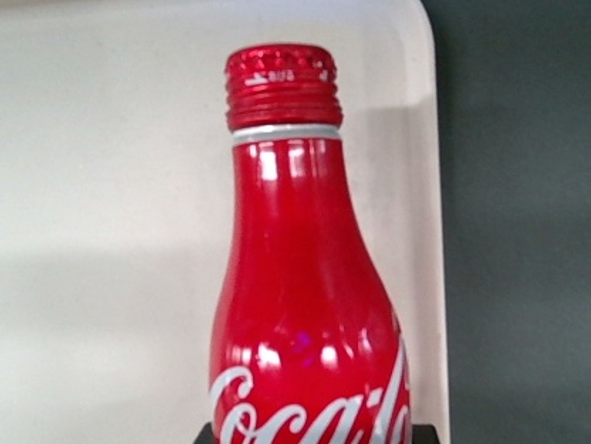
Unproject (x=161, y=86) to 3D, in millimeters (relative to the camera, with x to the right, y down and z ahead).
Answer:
(-49, -50, 213)

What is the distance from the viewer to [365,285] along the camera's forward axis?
0.123 meters

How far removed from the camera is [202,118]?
211mm

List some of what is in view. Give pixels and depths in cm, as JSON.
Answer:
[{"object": "coke bottle", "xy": [307, 362], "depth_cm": 11.3}]

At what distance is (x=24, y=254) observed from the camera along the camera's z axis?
0.226 m

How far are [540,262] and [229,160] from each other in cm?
12.2

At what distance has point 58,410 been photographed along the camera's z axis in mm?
228

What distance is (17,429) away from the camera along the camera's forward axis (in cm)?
23.2

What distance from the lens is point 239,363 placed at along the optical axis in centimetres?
11.9

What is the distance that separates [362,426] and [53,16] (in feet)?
0.624

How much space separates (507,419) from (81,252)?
178 mm

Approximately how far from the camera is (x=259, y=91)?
12.5 centimetres

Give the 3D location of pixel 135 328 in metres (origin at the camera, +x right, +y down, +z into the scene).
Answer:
(-0.063, 0.042, 0.220)

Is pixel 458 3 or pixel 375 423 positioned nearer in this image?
pixel 375 423

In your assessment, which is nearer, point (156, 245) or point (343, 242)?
point (343, 242)

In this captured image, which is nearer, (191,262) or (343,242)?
(343,242)

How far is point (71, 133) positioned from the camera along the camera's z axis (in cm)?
22.0

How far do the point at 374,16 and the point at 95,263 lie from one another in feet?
0.462
